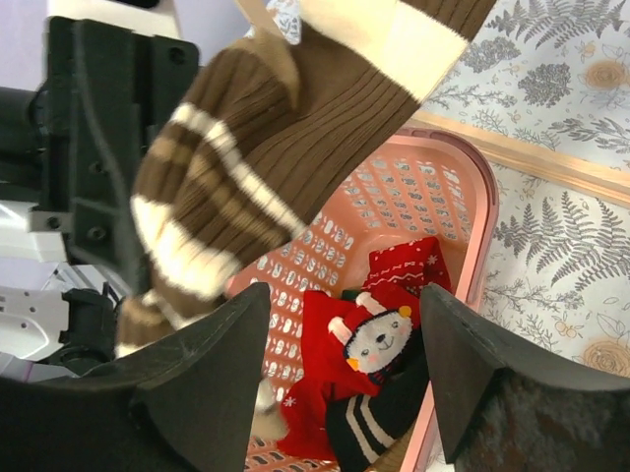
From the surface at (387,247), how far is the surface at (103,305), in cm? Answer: roughly 35.1 cm
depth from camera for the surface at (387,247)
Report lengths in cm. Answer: roughly 48.5 cm
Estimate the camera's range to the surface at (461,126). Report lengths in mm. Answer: roughly 455 mm
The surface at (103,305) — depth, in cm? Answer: roughly 53.5 cm
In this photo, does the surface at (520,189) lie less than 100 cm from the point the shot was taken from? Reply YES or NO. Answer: YES
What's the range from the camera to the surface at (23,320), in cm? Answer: roughly 45.2 cm
